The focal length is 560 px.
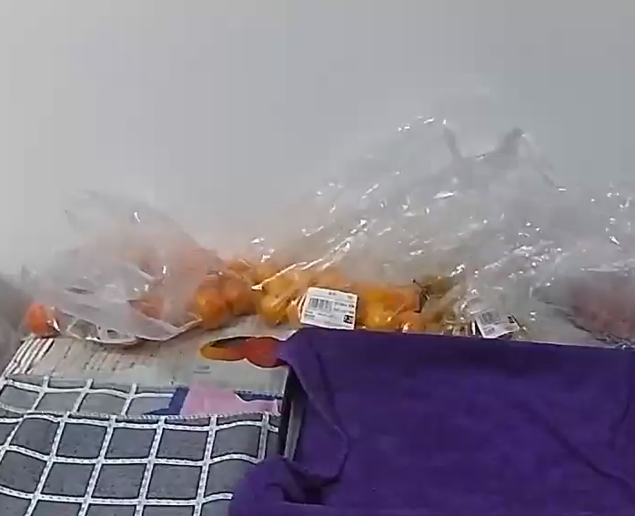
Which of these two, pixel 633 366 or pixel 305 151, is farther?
pixel 305 151

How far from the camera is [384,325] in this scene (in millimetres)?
517

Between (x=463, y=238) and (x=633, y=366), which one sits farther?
(x=463, y=238)

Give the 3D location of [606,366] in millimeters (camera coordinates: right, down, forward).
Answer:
(266, 90, 460)

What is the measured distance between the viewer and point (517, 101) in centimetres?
56.0

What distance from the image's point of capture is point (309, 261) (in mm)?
555

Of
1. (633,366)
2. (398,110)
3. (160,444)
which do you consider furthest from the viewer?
(398,110)

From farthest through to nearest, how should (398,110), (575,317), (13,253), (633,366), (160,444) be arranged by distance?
(13,253) > (398,110) > (575,317) > (633,366) > (160,444)

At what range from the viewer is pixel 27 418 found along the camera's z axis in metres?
0.41

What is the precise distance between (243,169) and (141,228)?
0.17m

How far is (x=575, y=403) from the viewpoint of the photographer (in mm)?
443

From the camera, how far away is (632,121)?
1.833 feet

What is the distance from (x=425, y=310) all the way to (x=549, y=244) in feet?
0.46

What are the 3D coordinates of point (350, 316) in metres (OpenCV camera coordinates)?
(0.031, 0.055, 0.526)

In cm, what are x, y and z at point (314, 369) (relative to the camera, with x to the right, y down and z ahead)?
(-0.3, 8.9, 44.6)

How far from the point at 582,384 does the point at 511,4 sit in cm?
39.1

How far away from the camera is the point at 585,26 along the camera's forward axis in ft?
1.71

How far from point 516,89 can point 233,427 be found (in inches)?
17.29

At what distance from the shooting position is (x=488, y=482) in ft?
1.18

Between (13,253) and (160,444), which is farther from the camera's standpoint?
(13,253)

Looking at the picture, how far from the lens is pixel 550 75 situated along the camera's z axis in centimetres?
54.7

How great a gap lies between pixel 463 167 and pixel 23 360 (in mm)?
479

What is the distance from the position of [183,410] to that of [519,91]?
458 mm
